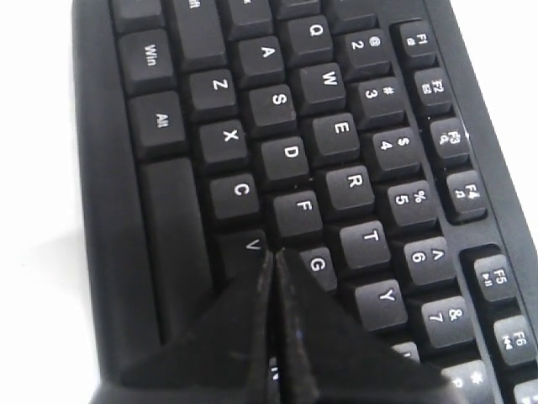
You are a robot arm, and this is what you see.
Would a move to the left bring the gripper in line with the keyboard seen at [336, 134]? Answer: no
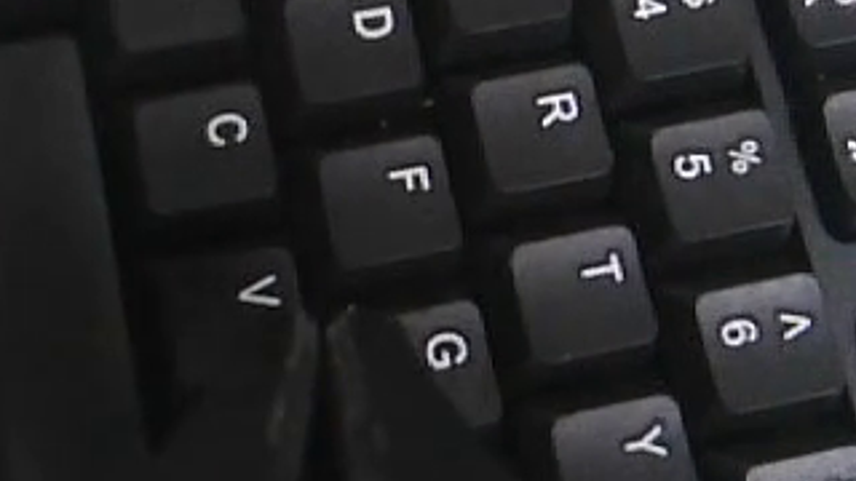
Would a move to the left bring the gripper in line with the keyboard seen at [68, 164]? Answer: yes
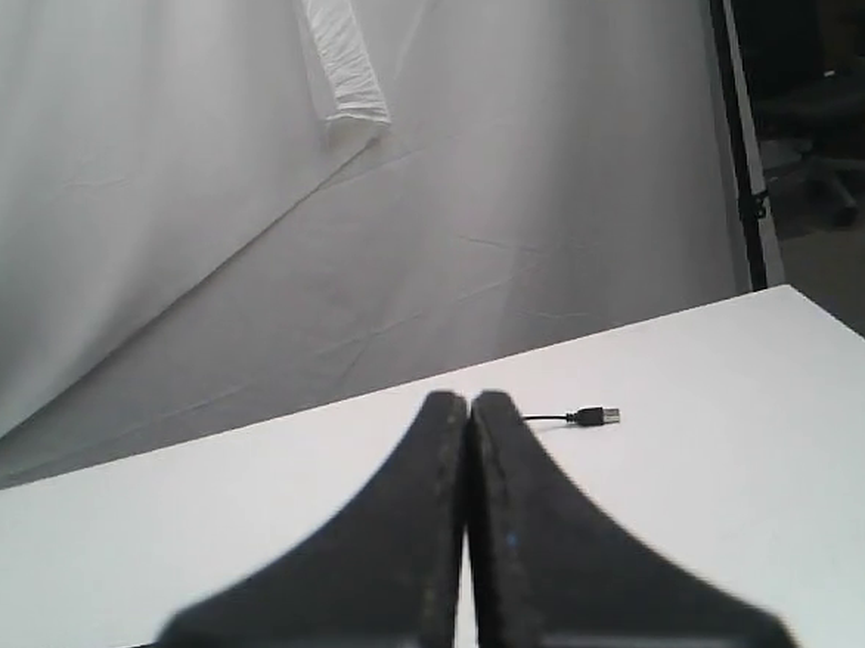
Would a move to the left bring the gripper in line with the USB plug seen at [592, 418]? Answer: no
